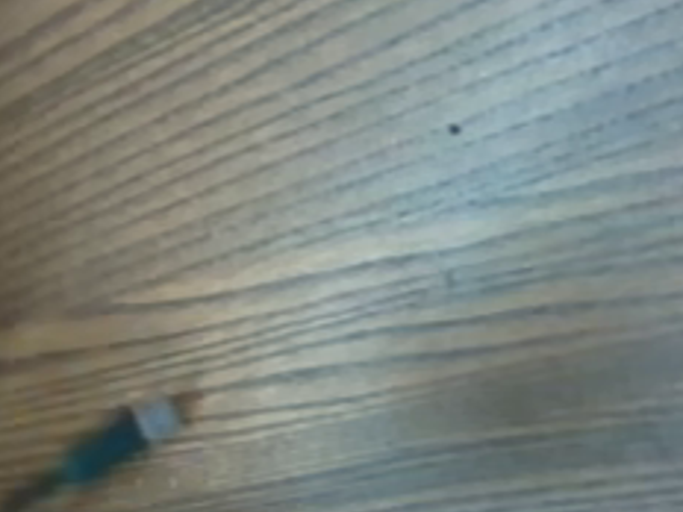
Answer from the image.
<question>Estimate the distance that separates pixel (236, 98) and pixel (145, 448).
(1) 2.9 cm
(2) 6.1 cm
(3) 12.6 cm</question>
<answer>3</answer>
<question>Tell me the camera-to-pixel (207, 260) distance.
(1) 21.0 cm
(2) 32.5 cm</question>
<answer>2</answer>
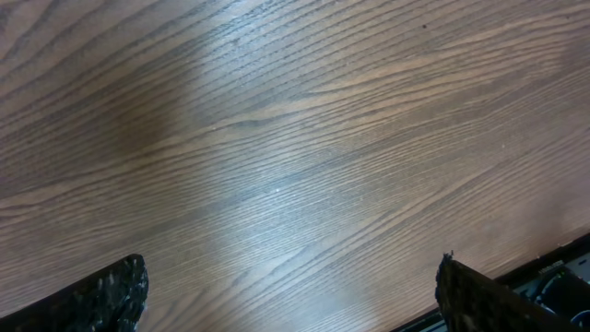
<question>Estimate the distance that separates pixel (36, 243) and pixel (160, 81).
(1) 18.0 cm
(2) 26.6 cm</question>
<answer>1</answer>
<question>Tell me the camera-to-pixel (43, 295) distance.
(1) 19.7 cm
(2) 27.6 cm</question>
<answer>2</answer>
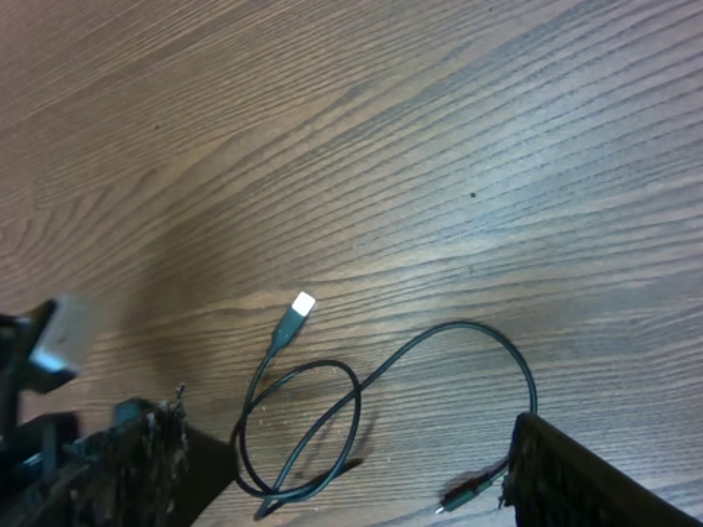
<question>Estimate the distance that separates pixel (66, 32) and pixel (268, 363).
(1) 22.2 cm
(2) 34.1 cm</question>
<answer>2</answer>
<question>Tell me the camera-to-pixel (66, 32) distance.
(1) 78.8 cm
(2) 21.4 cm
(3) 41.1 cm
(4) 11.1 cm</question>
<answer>3</answer>
